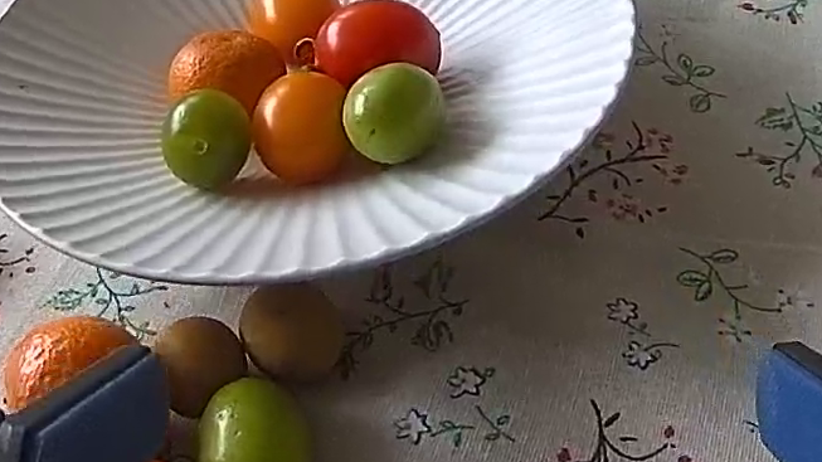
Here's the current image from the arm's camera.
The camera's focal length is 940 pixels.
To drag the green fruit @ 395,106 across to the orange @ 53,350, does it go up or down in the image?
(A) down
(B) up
(A)
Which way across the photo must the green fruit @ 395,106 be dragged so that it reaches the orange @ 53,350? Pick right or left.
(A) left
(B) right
(A)
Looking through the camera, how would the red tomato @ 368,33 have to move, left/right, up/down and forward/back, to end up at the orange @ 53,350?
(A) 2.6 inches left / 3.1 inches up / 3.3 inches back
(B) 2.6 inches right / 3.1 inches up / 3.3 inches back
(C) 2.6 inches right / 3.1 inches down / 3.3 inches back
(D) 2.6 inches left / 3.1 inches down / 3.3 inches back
(D)
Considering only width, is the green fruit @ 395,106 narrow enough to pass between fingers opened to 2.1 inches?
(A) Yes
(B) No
(A)
